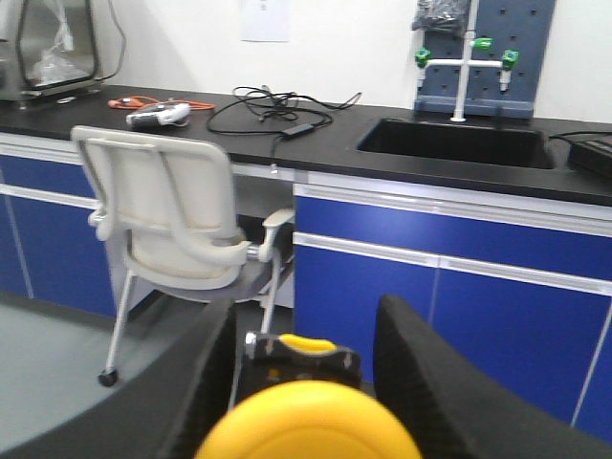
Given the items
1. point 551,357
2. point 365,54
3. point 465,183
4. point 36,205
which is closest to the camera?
point 465,183

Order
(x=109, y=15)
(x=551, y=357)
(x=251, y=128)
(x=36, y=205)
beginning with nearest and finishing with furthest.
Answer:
(x=551, y=357), (x=251, y=128), (x=36, y=205), (x=109, y=15)

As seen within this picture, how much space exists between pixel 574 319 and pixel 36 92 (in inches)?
72.93

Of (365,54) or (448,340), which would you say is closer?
(448,340)

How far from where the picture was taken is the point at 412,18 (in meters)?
1.656

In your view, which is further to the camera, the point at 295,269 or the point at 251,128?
the point at 251,128

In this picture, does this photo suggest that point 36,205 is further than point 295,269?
Yes

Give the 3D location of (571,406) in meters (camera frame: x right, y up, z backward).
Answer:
(0.700, -0.507, -1.261)

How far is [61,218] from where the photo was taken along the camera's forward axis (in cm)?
160.3

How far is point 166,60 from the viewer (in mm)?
2041

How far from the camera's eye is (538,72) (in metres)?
1.595

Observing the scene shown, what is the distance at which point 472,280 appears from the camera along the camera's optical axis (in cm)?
120.1

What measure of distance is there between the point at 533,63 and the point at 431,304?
91.0 centimetres

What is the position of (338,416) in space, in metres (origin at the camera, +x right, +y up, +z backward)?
(0.005, -0.033, -0.078)

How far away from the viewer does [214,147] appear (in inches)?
40.36

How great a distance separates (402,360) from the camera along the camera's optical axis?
0.311 feet

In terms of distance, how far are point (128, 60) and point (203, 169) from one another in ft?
4.270

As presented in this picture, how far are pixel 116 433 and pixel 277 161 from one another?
1172 millimetres

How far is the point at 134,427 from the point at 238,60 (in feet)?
6.567

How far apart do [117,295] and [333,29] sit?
1244 millimetres

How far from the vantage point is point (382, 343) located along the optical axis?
0.109 metres

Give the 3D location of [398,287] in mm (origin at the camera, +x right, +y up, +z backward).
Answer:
(249, -196, -1276)

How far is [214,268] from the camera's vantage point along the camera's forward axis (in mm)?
1235
